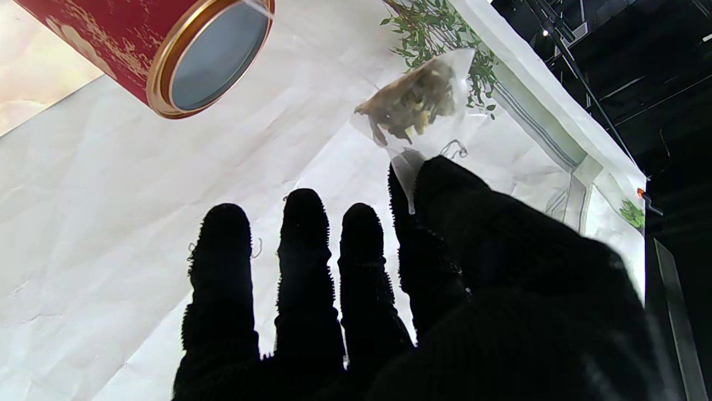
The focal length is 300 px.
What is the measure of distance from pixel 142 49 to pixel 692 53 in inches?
153.61

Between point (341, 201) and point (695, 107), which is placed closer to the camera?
point (341, 201)

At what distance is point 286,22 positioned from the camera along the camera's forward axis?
571 mm

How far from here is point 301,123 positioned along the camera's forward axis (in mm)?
475

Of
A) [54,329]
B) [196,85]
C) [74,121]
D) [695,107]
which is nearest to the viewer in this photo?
[196,85]

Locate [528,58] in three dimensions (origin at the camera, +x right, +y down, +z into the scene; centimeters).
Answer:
(45.6, -37.9, 82.7)

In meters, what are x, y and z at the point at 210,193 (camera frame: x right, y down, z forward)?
(-0.186, -0.004, 0.373)

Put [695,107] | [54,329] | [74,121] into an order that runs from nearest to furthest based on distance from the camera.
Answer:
[54,329] < [74,121] < [695,107]

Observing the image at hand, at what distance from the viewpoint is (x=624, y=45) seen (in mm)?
2951

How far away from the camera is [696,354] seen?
5.574ft

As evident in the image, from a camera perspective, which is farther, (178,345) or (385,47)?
(385,47)

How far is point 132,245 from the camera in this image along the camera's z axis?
0.311 metres

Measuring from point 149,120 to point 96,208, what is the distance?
12.9 cm

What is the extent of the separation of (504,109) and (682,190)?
8.381 ft

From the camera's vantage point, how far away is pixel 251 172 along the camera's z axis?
1.333 feet

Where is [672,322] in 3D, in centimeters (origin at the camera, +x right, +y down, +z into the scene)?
(178.7, 72.4, 171.3)

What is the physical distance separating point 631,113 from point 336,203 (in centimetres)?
354.7

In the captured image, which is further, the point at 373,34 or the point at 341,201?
the point at 373,34

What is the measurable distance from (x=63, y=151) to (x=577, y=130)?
1016 mm

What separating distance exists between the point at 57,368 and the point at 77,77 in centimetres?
28.5

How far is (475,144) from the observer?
24.72 inches

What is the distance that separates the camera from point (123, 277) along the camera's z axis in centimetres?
29.6

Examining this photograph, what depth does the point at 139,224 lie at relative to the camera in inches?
12.73
